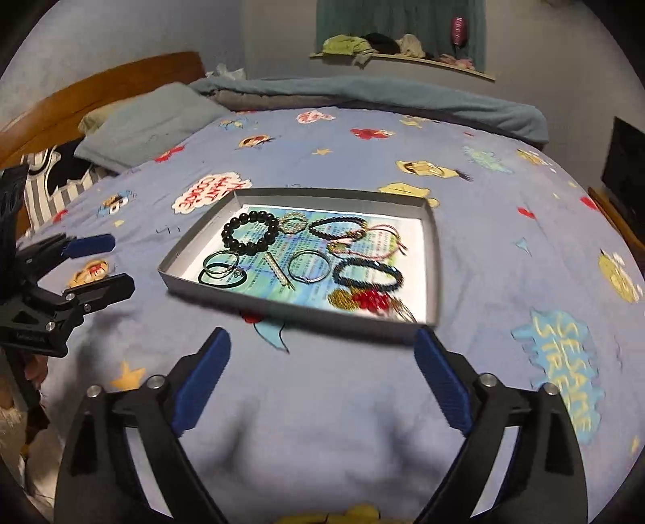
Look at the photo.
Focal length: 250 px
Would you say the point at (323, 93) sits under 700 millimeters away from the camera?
No
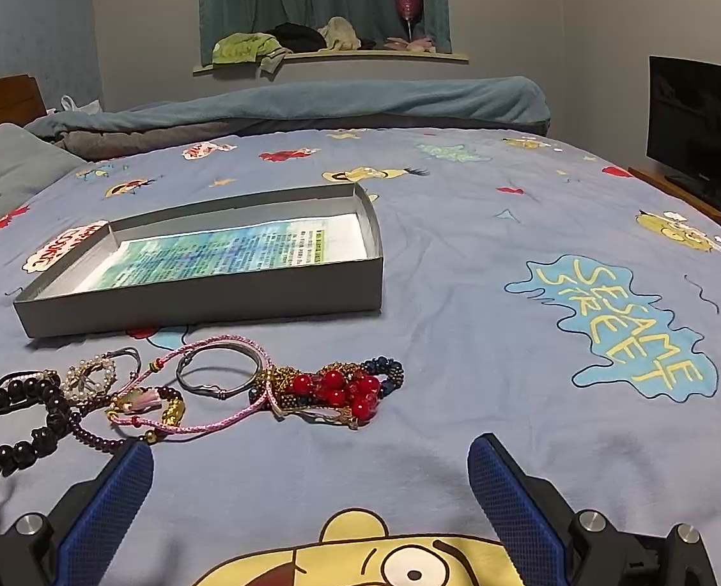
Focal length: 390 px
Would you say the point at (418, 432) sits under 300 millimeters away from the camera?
Yes
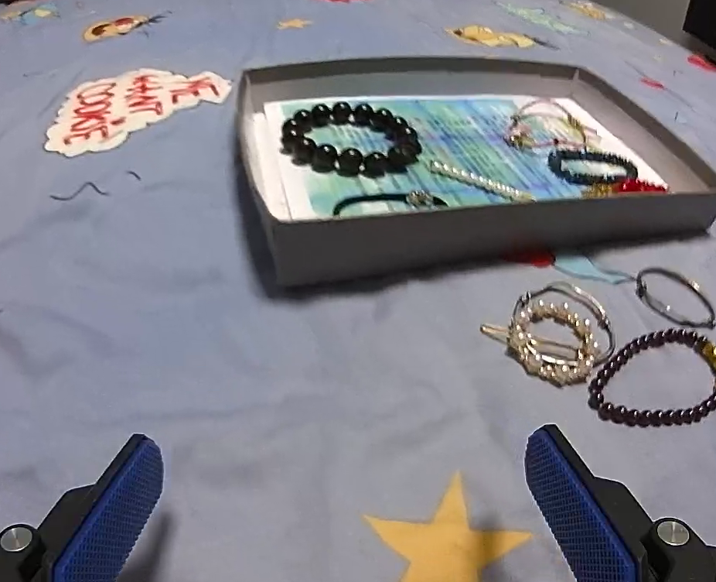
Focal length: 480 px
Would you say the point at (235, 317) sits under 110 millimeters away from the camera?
No
